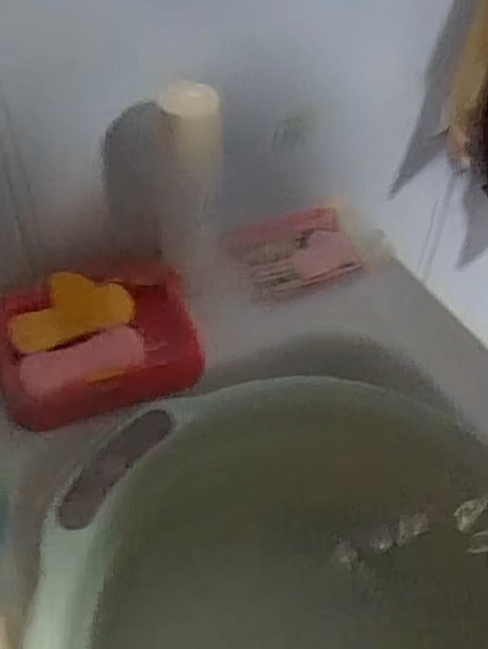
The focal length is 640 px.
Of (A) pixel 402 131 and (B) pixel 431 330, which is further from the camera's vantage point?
(A) pixel 402 131

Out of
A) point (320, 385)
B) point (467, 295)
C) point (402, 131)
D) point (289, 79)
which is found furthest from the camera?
point (467, 295)

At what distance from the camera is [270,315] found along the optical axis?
0.51 metres

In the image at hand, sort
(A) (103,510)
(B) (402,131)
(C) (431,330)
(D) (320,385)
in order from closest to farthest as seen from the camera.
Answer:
(A) (103,510) → (D) (320,385) → (C) (431,330) → (B) (402,131)

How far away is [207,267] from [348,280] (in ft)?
0.38

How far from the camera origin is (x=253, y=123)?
1.562 feet

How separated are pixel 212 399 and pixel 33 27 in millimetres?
241

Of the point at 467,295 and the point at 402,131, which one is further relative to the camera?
the point at 467,295

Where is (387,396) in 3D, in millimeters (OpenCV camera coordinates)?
(92, 46, 407)

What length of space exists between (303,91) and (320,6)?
8.4 centimetres

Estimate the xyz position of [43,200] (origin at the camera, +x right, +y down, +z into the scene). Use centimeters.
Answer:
(-14.6, -9.0, 47.3)

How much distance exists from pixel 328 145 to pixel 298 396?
24.3 cm

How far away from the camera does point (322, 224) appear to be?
56.8 centimetres

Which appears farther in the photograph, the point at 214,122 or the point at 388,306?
the point at 388,306

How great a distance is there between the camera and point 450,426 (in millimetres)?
410

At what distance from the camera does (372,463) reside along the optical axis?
41.9cm

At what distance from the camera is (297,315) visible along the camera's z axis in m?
0.51

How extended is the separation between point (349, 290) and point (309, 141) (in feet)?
0.41

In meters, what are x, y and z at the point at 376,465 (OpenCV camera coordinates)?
(0.088, 0.094, 0.419)

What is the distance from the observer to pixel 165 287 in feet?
1.63

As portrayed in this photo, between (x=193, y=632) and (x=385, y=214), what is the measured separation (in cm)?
41.4

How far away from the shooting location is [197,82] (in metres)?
0.41

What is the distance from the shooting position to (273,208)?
0.58 metres
